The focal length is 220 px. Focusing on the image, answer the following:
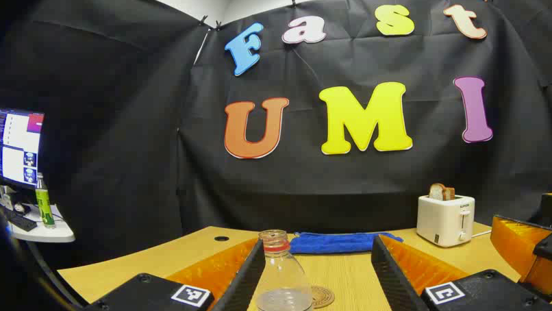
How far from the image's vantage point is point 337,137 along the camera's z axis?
713 mm

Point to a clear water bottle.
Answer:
(287, 303)

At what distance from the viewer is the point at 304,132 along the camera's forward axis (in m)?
0.765

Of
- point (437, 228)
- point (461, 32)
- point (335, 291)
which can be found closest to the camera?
point (335, 291)

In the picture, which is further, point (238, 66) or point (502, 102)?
point (238, 66)

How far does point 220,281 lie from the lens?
0.094 metres

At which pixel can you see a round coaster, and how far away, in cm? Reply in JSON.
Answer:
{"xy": [321, 296], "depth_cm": 28.9}

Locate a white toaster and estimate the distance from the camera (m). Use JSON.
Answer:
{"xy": [446, 218], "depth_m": 0.394}

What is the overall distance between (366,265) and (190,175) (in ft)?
2.594

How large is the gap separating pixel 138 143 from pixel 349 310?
95.3 centimetres

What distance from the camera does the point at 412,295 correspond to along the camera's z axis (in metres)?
0.061

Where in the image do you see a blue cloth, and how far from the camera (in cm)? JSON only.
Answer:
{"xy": [340, 242], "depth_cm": 53.5}

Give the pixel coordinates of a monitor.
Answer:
(15,146)

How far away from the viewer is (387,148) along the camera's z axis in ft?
2.102

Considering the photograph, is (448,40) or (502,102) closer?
(502,102)

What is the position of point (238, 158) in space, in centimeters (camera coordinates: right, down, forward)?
(-14.6, 1.4, 84.0)

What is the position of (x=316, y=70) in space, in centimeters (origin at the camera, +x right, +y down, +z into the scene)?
(15.0, -38.4, 80.3)

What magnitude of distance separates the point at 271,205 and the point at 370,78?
0.641 m

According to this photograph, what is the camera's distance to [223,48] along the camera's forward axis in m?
1.044

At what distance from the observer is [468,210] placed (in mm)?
367

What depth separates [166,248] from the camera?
1.732 ft

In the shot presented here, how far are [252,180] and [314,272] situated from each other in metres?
0.462
